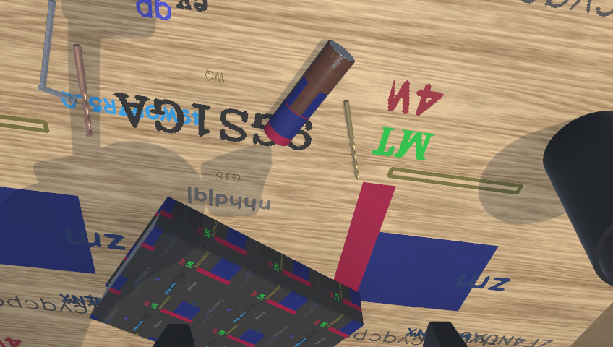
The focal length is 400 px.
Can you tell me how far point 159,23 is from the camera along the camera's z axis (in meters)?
0.218

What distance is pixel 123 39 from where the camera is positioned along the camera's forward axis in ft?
0.733

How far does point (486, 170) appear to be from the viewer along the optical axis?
0.275 meters

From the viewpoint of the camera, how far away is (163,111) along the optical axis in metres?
0.250

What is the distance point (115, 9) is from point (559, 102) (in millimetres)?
259

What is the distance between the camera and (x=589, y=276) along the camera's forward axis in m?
0.339

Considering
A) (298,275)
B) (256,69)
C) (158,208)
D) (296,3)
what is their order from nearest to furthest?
(296,3), (256,69), (158,208), (298,275)

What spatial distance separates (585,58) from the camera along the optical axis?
0.750 ft

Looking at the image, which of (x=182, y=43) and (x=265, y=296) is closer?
(x=182, y=43)

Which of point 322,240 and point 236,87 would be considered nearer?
point 236,87

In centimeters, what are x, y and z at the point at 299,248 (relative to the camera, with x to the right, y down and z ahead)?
(-0.5, 5.9, 32.1)

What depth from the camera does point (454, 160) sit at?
0.887 feet

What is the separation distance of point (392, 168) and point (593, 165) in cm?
11.1

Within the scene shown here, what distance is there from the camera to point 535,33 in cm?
22.1

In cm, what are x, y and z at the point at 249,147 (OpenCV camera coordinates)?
(-3.7, -1.7, 26.5)

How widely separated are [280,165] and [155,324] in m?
0.173

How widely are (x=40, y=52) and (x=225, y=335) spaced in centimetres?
24.5
